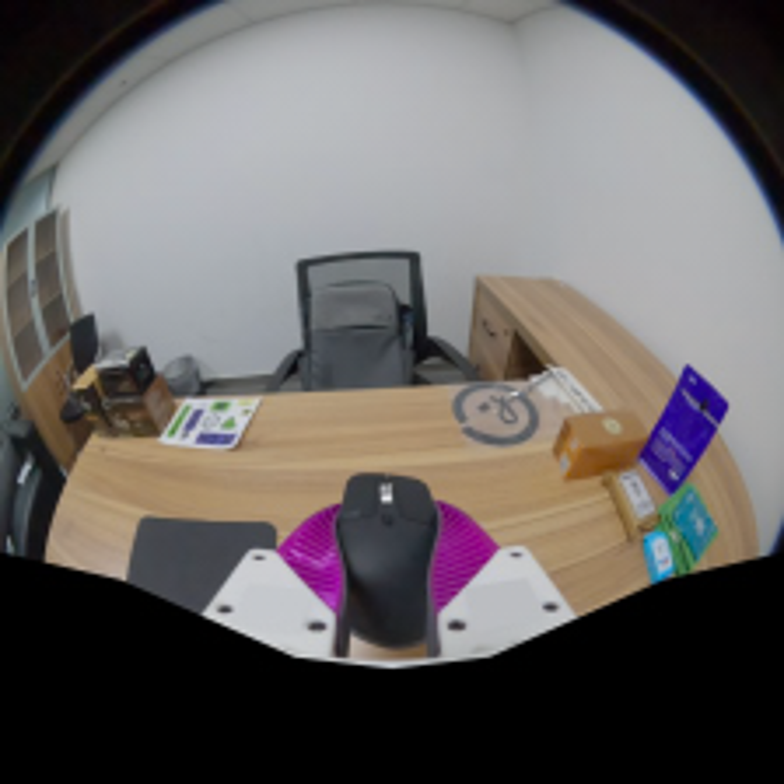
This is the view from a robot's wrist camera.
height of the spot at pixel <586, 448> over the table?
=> ~73 mm
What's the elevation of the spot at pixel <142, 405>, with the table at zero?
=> ~84 mm
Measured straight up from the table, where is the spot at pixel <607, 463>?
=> ~29 mm
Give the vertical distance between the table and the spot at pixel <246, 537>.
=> ~0 mm
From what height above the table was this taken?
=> ~358 mm
